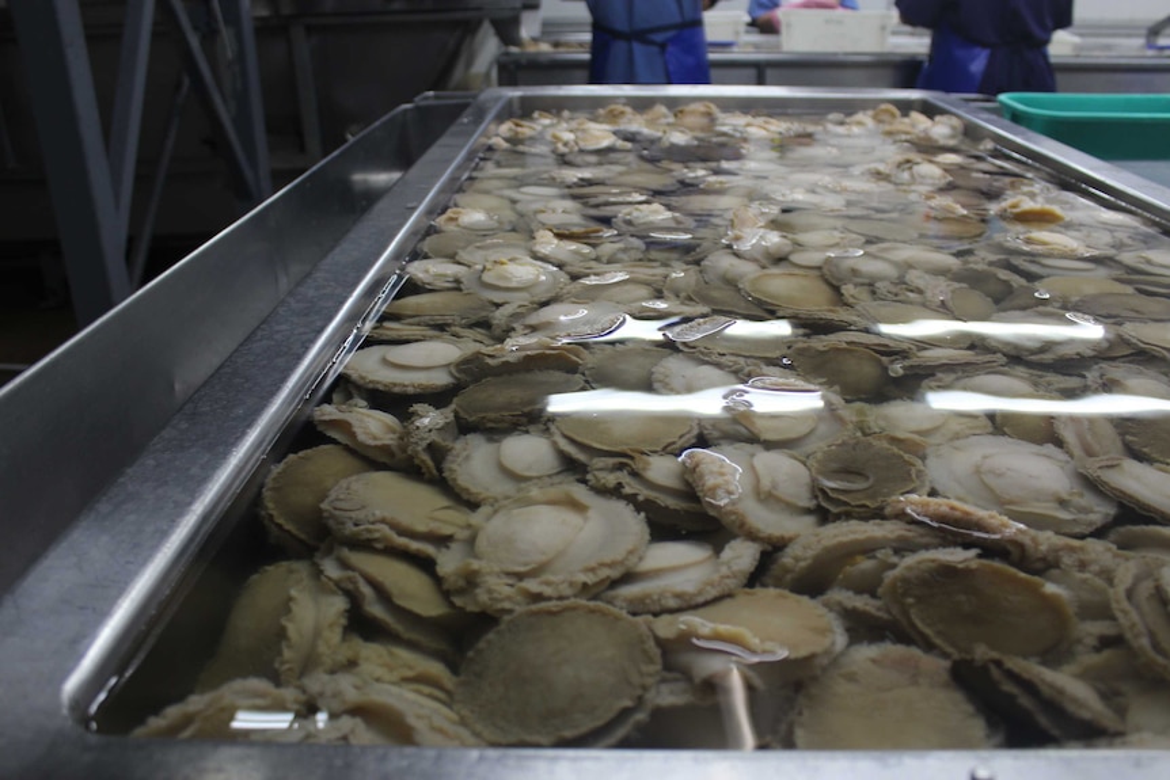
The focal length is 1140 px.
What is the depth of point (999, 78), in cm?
431.6
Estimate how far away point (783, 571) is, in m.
1.688
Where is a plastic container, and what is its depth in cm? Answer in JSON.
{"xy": [834, 30], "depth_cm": 482.1}
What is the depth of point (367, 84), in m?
4.493
